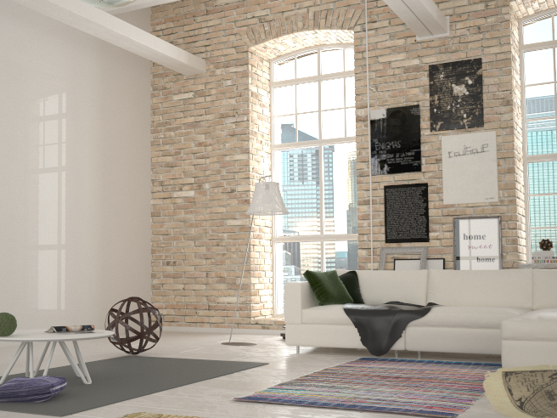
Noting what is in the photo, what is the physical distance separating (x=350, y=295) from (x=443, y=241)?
1731 mm

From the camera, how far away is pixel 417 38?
9.06m

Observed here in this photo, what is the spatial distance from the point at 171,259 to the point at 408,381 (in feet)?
18.2

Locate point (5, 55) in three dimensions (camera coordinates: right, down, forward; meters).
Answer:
(-2.98, -1.68, 8.06)

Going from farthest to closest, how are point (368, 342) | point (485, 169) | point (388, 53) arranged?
point (388, 53) → point (485, 169) → point (368, 342)

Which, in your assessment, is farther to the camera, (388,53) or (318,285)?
(388,53)

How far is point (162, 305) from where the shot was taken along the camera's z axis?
10.3 metres

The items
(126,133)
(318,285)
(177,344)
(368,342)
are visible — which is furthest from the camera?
(126,133)

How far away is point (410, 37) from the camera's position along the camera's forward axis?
912 cm

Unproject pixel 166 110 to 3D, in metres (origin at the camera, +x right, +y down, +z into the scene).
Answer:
(-1.56, -1.38, 10.49)

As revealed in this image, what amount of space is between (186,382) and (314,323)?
87.1 inches

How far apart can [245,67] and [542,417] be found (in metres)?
6.94

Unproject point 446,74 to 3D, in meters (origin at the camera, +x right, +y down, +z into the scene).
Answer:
(1.90, -1.53, 8.91)

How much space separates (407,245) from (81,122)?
13.7 feet

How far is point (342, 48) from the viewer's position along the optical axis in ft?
33.5

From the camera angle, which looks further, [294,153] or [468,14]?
[294,153]

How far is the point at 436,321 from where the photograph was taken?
663cm

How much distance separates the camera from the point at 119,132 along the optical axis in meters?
9.90

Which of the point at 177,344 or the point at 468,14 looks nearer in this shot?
the point at 177,344

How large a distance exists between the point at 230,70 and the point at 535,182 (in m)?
4.04

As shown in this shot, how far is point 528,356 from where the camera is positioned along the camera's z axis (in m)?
5.30

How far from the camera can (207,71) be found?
10.3 m

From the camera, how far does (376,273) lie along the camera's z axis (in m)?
7.74
